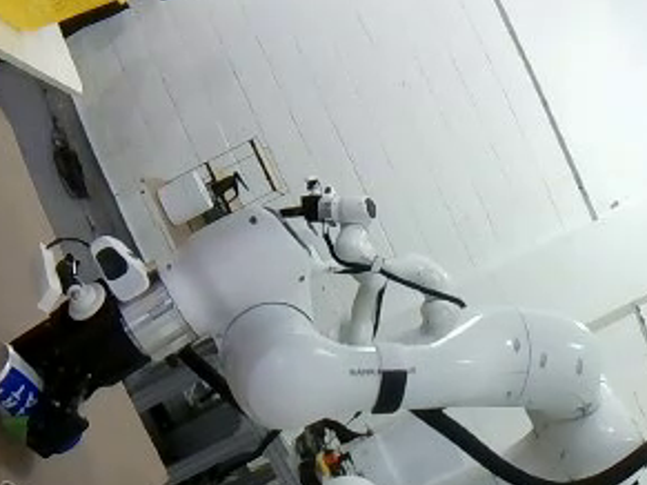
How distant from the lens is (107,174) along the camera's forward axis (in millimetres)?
4615

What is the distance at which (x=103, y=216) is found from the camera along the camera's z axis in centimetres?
448.7

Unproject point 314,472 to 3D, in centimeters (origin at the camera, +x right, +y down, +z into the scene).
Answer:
(-4.9, 89.9, 308.1)

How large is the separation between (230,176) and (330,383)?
2407mm

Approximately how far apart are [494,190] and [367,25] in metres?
1.153

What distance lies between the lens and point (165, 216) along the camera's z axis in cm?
283.2

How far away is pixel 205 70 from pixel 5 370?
156.80 inches

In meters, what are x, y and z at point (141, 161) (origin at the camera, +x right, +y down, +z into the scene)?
(-1.055, -0.486, 4.588)

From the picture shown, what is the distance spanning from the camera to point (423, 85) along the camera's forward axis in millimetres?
4360

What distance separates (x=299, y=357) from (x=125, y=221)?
13.432 ft

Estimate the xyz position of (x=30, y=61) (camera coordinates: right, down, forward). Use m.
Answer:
(-0.541, -0.343, 1.401)

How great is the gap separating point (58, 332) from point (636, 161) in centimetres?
407.8

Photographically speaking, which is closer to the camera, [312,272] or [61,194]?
[312,272]

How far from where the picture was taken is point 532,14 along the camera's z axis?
4.250 metres

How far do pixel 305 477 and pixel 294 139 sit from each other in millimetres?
2081

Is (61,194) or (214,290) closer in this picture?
(214,290)

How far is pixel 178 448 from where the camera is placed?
2.914 metres

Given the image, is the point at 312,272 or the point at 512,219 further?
the point at 512,219

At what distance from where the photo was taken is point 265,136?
14.725ft

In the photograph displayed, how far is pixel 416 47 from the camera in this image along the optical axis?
4.346m

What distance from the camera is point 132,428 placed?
3.633 feet
